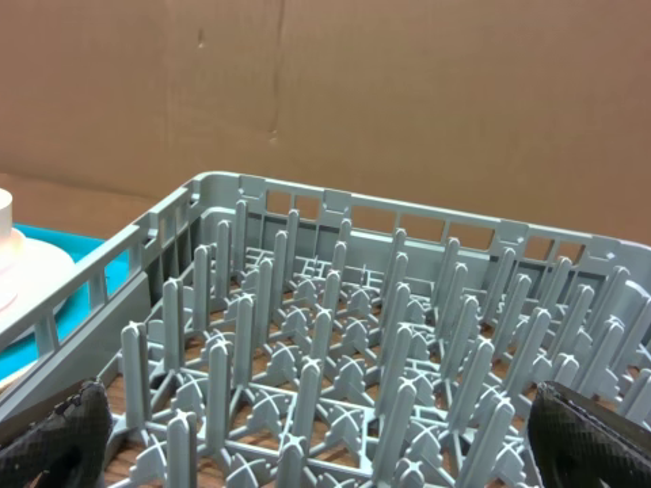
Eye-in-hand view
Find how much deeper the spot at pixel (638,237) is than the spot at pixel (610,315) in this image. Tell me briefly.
About 14.0 centimetres further away.
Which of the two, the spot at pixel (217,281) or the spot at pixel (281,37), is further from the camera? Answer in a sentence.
It would be the spot at pixel (281,37).
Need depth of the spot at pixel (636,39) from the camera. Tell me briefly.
50.2 centimetres, roughly.
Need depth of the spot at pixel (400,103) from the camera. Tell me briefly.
Roughly 55.8 centimetres from the viewpoint.
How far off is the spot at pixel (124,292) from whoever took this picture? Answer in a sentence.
The spot at pixel (124,292) sits about 32.7 centimetres away.
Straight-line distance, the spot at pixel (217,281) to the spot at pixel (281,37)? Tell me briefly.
About 32.5 centimetres, straight-line.
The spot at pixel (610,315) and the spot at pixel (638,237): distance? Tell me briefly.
Around 20.6 centimetres.
